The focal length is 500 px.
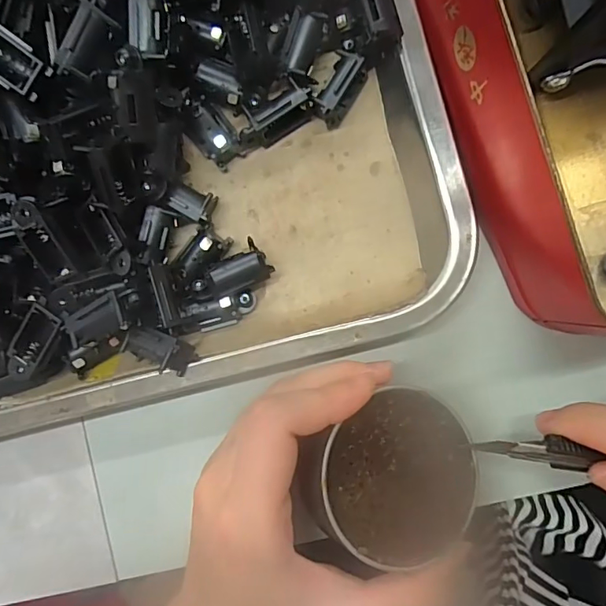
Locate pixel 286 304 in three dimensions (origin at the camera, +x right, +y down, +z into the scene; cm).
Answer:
(-0.8, 0.1, 22.6)

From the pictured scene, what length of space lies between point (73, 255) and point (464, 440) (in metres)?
0.172

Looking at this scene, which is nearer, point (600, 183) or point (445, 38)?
point (600, 183)

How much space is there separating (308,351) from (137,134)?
0.112m

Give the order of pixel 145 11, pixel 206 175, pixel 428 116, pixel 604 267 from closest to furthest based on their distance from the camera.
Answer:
pixel 604 267 → pixel 145 11 → pixel 428 116 → pixel 206 175

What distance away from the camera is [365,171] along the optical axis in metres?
0.228

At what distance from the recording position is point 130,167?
0.637ft

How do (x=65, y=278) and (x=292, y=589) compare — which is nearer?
(x=292, y=589)

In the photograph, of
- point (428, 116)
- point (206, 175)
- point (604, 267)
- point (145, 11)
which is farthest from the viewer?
point (206, 175)

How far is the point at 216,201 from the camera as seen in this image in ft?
0.748

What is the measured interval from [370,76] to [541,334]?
13.7cm

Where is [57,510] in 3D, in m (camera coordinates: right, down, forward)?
(-0.117, 0.098, 0.231)

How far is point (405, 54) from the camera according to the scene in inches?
8.27

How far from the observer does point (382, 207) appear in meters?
0.228

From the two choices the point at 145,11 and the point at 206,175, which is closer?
the point at 145,11

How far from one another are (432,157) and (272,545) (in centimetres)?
16.1

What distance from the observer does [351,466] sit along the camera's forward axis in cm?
18.0

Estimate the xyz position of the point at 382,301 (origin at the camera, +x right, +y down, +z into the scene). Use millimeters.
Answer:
(34, -1, 214)

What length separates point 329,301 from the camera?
0.224m

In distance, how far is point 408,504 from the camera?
0.185 m

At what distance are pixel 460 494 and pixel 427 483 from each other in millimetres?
14

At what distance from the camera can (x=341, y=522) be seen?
0.174m

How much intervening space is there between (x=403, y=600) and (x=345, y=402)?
0.255 ft
